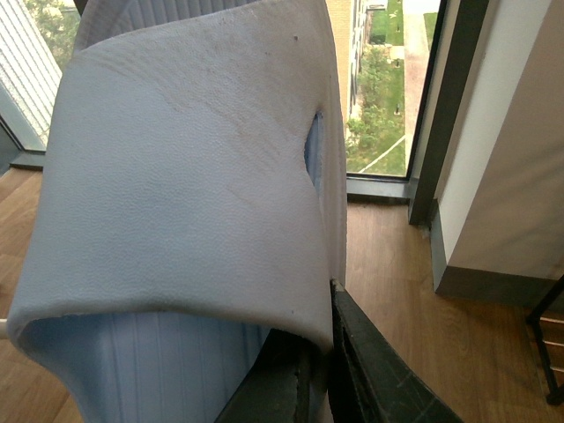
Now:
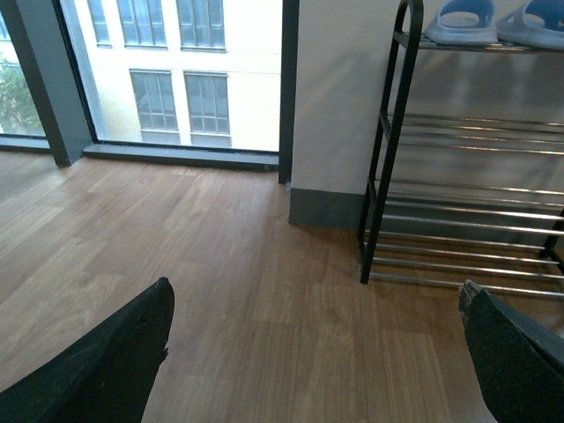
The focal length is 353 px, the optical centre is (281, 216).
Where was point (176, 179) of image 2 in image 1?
hidden
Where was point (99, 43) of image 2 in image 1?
out of view
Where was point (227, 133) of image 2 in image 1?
hidden
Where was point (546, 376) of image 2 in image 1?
on the gripper
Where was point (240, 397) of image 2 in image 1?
hidden
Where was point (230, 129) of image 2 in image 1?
hidden
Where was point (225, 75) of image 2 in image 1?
out of view
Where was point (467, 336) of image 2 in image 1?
on the gripper
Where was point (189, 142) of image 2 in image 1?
hidden
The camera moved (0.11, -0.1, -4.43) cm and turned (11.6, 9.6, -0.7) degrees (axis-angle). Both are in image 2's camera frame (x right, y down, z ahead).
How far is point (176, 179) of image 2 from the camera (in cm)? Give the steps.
Same point in image 1: hidden, so can't triangulate
Depth: about 129.0 cm
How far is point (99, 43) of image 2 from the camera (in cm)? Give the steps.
Same point in image 1: out of view, so can't triangulate
Depth: about 146.4 cm
